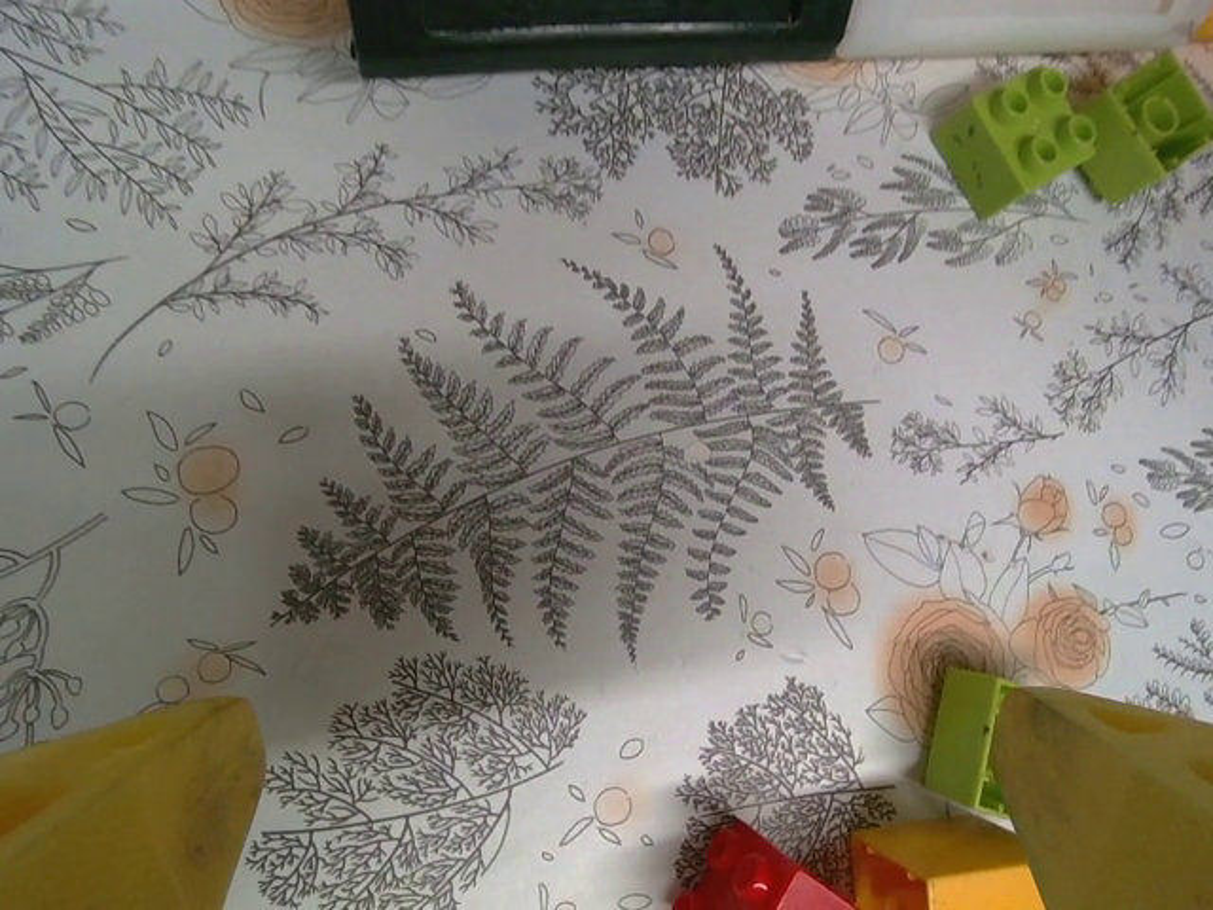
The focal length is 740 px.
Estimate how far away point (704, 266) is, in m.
0.202
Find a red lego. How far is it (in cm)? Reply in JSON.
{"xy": [751, 876], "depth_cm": 15.7}
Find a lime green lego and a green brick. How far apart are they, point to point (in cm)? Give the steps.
Lime green lego: pixel (1016, 137), depth ≈ 21.1 cm
Green brick: pixel (958, 763), depth ≈ 18.5 cm
Difference in the image plane ≈ 17.2 cm
Depth difference = 21.1 - 18.5 = 2.6 cm
Distance = √(difference in the image plane² + depth difference²) = √(17.2² + 2.6²) = 17.4 cm
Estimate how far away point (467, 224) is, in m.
0.188
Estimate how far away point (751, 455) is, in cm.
19.7
